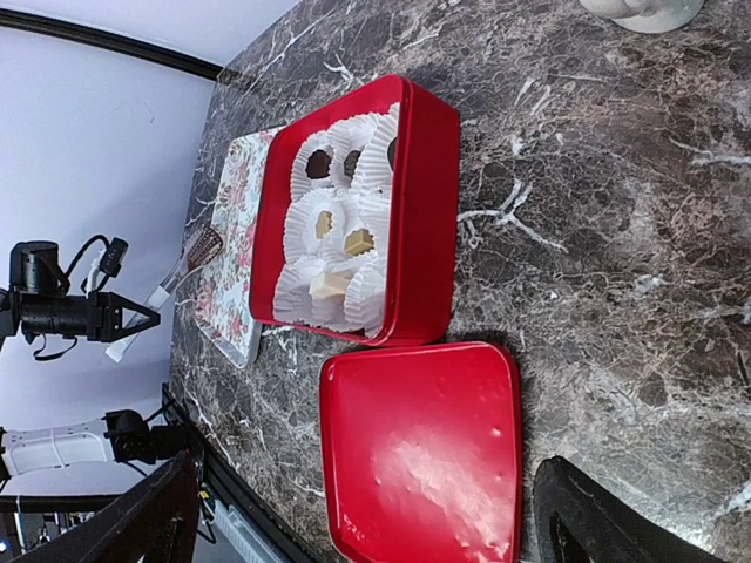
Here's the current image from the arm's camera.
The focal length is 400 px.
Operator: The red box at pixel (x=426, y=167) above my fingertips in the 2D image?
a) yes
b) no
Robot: a
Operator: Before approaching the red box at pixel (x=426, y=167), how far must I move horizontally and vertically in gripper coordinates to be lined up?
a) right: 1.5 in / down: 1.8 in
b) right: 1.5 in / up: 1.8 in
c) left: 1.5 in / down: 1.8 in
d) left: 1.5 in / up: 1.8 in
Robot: b
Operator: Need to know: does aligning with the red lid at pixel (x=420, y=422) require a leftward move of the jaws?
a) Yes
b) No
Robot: b
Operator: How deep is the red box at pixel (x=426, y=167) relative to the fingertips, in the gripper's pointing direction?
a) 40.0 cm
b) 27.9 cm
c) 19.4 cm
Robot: c
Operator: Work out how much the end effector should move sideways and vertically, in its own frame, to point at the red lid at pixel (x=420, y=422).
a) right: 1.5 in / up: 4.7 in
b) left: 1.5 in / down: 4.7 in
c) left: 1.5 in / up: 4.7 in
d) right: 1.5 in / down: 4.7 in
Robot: d
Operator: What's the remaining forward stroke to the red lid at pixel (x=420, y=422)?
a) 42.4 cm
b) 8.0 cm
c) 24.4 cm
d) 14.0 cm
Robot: d
